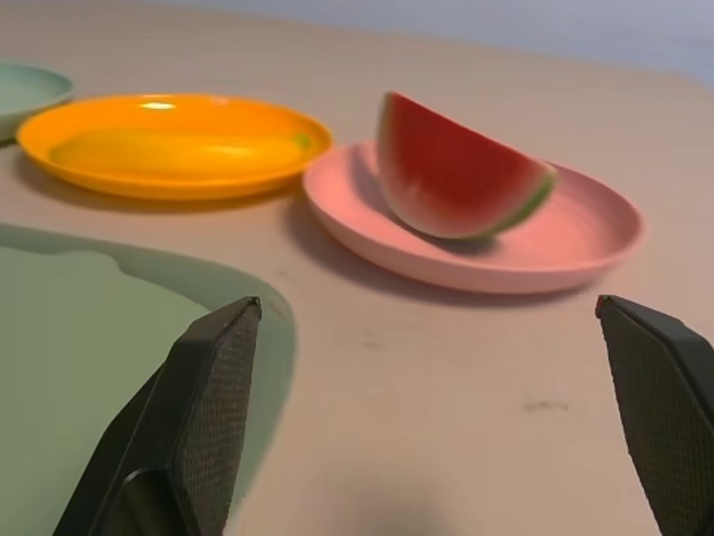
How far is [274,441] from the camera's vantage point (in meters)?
0.197

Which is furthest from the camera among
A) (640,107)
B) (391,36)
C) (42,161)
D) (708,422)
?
(391,36)

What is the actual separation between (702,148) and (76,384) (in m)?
0.555

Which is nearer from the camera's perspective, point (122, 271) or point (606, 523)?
point (606, 523)

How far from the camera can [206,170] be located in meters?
0.354

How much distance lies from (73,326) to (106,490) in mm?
186

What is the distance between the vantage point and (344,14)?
93.1 centimetres

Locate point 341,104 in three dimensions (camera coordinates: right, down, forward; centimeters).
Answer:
(-1.4, -15.2, 55.1)

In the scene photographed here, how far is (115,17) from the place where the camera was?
0.827m

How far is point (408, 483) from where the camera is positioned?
0.609 feet

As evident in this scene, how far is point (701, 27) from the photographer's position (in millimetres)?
843

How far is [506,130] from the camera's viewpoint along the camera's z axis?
531 millimetres

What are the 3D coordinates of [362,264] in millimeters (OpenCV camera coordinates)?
(3, -2, 305)

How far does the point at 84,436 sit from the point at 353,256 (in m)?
0.159

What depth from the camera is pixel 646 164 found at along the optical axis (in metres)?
0.481

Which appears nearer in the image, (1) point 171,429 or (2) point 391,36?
(1) point 171,429

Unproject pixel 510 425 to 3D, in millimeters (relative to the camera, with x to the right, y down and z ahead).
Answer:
(56, 57, 210)

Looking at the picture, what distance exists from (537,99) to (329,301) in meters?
0.471

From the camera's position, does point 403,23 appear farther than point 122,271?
Yes

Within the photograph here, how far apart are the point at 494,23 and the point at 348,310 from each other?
764 mm

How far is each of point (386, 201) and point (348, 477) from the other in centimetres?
19.9

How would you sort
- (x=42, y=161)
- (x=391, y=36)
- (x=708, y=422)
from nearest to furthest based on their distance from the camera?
(x=708, y=422), (x=42, y=161), (x=391, y=36)

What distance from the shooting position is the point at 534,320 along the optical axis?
26.7cm
